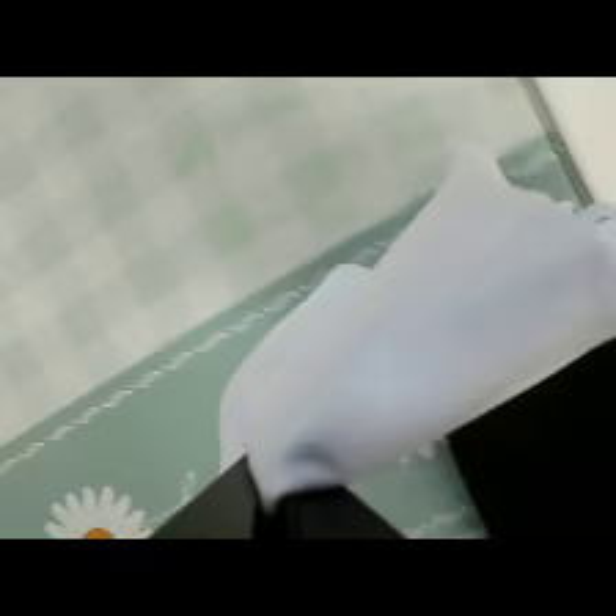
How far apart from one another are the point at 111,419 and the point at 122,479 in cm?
5.9

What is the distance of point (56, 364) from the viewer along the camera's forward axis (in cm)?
60.8

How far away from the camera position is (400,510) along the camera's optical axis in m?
0.540

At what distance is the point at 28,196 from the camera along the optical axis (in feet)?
1.949

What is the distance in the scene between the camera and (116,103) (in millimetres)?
564

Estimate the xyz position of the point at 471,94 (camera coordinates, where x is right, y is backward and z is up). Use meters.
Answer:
(0.159, -0.492, 0.193)

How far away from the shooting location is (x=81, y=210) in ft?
1.918

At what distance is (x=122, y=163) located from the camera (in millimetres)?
570

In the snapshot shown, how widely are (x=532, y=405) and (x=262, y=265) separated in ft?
0.816

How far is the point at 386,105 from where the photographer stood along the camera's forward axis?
1.672ft

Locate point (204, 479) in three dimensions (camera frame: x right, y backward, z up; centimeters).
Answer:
(-5.7, -57.8, -12.6)

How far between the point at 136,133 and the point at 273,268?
0.570ft

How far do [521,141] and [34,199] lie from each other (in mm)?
428

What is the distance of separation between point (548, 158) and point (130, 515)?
1.559 feet

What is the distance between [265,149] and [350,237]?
0.346 ft

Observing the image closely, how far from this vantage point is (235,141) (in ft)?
1.783

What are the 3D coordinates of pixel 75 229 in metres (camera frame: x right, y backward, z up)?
(-0.179, -0.588, 0.105)

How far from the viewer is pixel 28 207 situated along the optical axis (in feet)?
1.953
